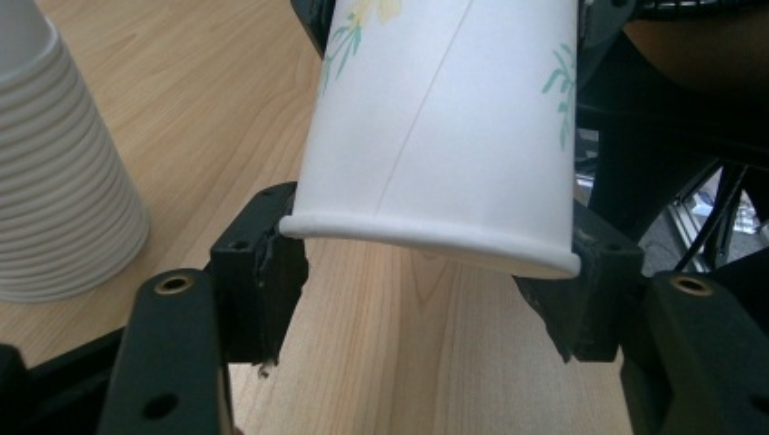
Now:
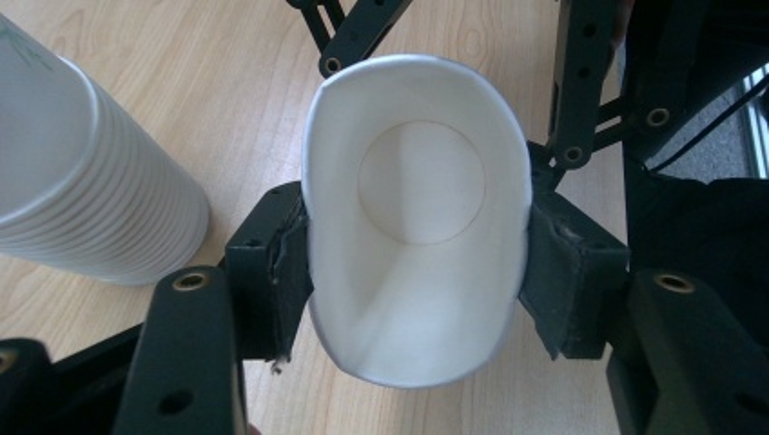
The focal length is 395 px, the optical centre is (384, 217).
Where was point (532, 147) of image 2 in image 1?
moved
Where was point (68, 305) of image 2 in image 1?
out of view
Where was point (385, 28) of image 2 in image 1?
moved
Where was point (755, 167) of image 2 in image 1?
hidden
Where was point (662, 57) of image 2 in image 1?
moved
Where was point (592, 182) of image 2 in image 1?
hidden
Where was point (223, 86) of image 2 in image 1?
[198, 133]
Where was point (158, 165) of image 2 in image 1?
[104, 144]
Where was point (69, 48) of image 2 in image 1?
hidden
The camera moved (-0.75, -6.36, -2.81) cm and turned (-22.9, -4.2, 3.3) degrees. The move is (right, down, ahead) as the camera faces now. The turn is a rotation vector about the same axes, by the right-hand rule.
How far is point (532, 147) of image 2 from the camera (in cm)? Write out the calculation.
Match in image 1: it moved, so can't triangulate
Depth by eye: about 12.0 cm
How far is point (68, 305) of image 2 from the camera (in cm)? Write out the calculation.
Match in image 1: out of view, so can't triangulate
Depth by eye: about 21.1 cm
